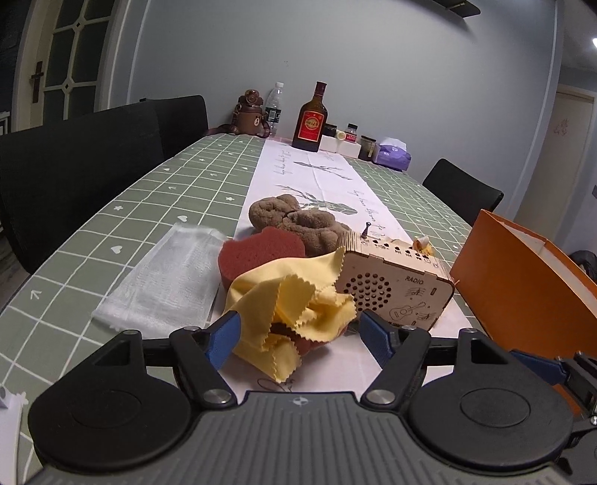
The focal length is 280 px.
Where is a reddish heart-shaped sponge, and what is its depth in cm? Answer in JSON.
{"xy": [239, 256], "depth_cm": 22.6}
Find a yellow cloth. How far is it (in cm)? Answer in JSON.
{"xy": [293, 292], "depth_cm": 15.5}
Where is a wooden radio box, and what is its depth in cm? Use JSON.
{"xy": [407, 287], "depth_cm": 22.1}
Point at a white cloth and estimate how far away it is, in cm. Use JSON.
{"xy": [168, 292], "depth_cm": 20.0}
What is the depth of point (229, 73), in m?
0.89
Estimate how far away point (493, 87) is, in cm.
92.0
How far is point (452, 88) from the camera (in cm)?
94.3
